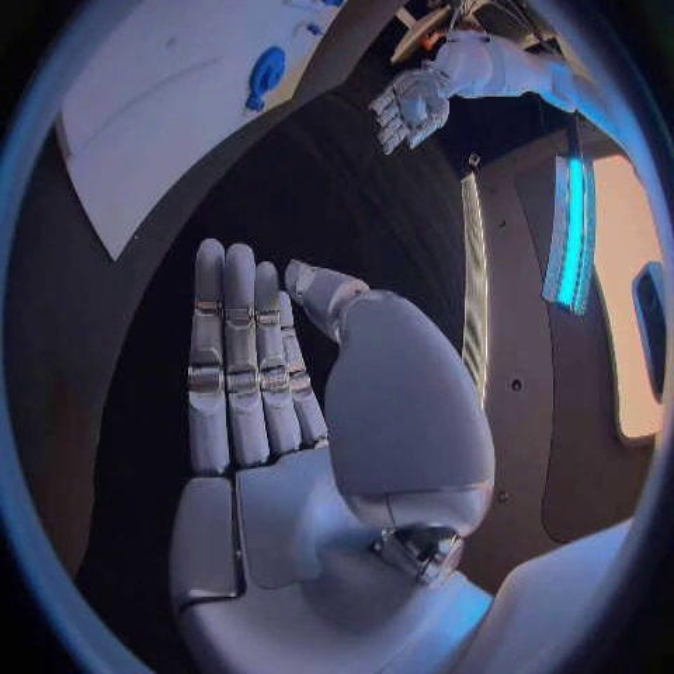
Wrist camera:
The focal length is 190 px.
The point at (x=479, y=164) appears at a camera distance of 1.78 m.
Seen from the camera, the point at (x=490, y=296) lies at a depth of 1.55 m.
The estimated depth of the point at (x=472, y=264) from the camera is 1.82 m.
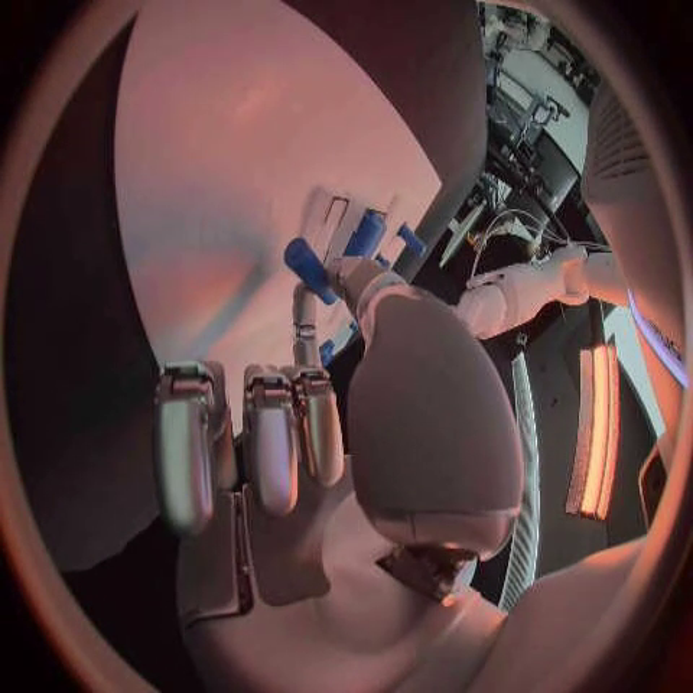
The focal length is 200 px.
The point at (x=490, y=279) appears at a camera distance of 0.35 m.
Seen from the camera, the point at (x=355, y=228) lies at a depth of 0.15 m.
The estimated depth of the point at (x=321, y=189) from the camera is 0.11 m.
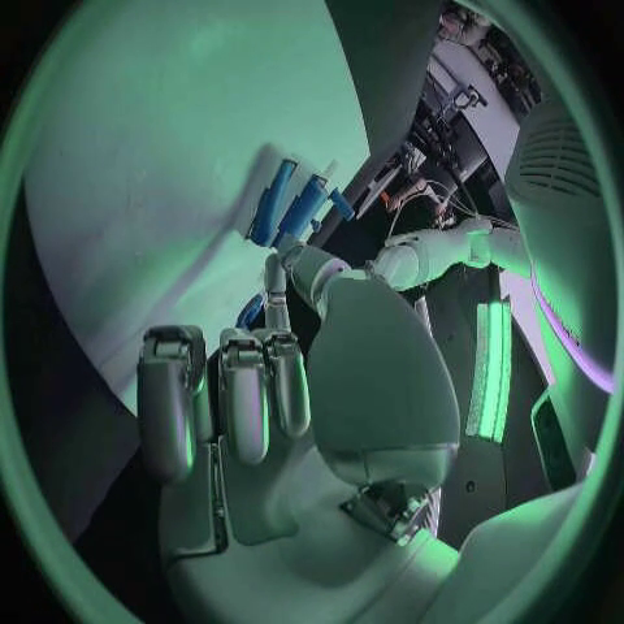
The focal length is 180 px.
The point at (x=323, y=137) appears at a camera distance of 0.12 m.
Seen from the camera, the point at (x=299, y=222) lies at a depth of 0.14 m.
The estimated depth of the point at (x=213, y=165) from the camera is 0.06 m.
